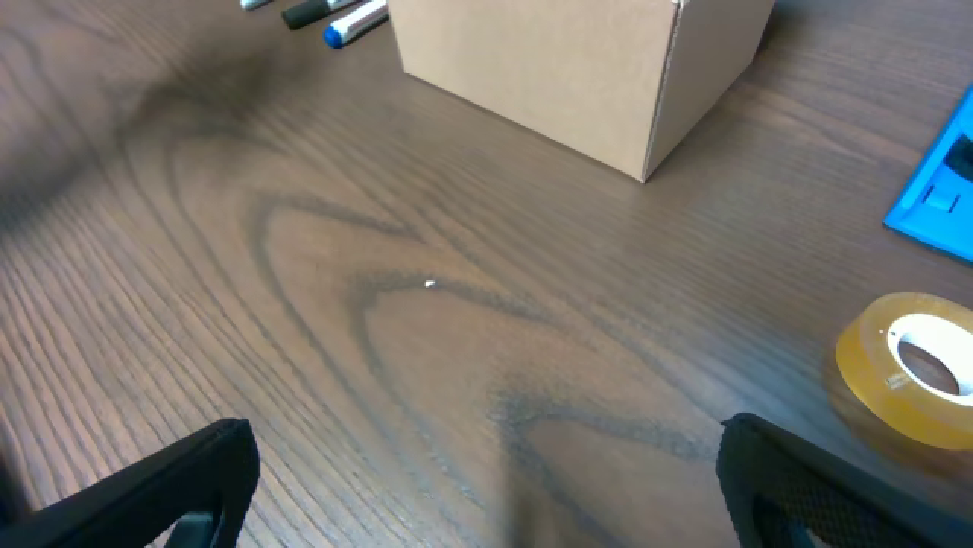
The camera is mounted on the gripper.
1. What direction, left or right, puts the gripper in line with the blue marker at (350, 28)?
left
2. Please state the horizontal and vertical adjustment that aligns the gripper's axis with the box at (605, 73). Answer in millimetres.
58mm to the right; 60mm up
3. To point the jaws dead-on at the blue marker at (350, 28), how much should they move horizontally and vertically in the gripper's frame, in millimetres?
104mm to the left; 85mm up
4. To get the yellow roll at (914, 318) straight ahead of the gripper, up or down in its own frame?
down
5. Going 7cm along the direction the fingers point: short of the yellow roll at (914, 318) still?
yep
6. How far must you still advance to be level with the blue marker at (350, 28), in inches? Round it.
14in
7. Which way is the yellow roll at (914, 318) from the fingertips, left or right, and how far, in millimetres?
169mm to the right
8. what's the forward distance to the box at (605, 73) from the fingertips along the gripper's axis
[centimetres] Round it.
18cm
